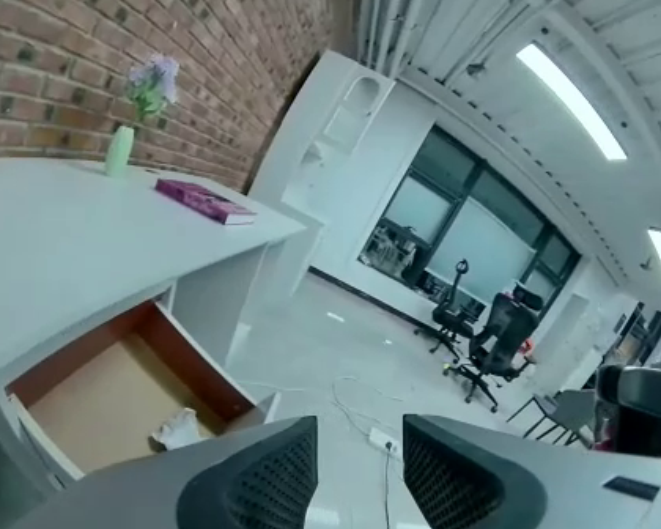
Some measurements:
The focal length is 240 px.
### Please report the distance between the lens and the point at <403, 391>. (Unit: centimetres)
About 158.8 cm from the camera.

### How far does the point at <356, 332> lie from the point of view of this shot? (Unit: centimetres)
It's about 220.3 cm away.

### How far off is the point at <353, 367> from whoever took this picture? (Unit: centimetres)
163.7 cm from the camera.

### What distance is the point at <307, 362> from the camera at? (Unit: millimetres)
It's about 1465 mm away.

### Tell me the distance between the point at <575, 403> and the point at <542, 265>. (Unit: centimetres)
About 292.3 cm.

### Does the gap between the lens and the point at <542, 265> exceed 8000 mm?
no

